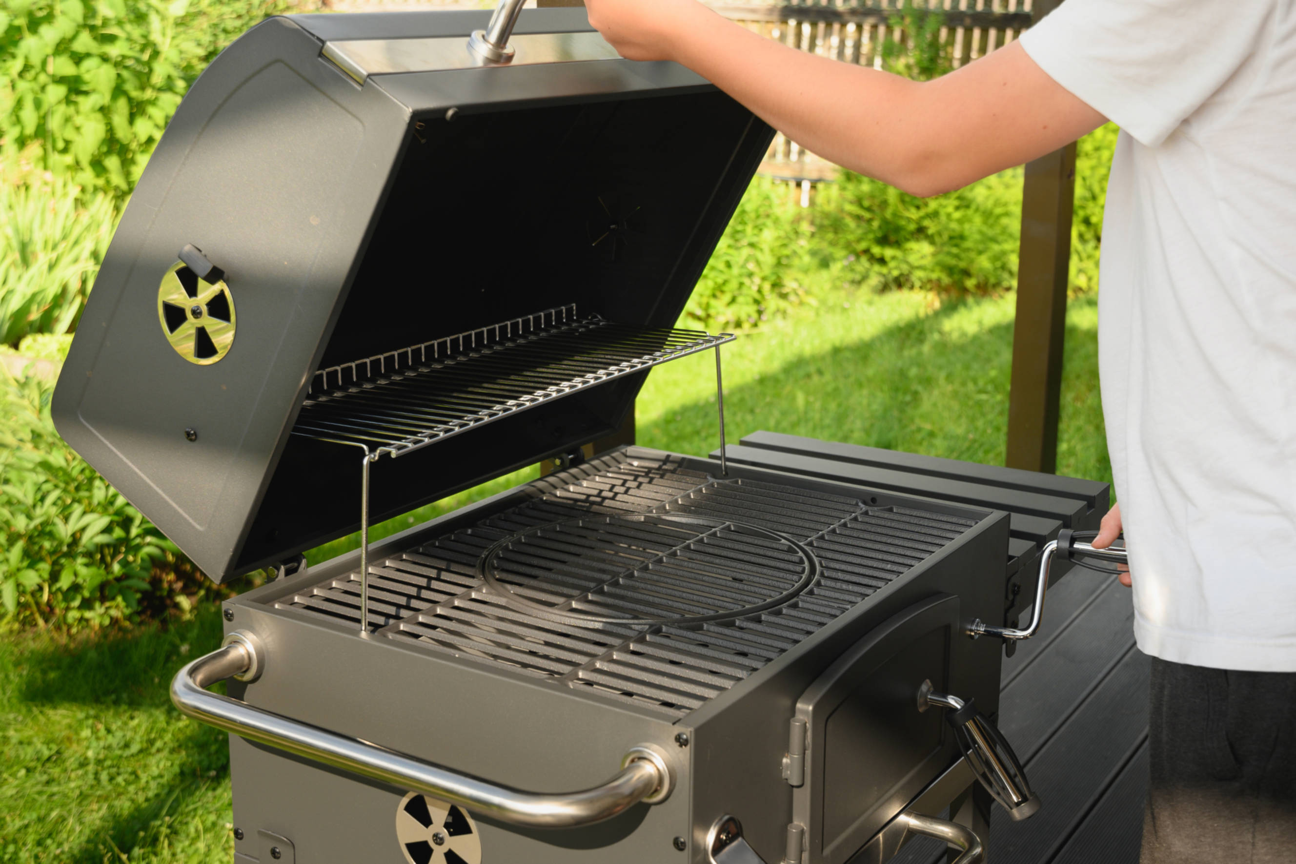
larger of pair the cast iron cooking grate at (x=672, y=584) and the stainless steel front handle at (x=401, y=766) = The cast iron cooking grate
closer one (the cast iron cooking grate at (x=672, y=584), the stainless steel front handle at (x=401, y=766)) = The stainless steel front handle
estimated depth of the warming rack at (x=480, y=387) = 1.81 metres
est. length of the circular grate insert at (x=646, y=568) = 0.31 metres
